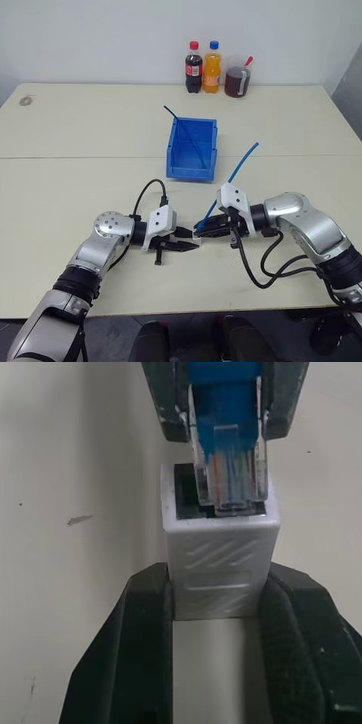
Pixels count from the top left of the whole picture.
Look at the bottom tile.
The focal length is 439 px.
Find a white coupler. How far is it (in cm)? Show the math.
Location: (220, 560)
Edges: (166, 543), (277, 537)
Apparent span = √((277 − 166)² + (543 − 537)²) = 111 px
True span ≈ 2.0 cm
Distance = focal length × true span / apparent span = 439 × 2.0 / 111 = 7.9 cm
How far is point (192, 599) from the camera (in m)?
0.09
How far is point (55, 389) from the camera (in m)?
0.16
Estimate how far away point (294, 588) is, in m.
0.08
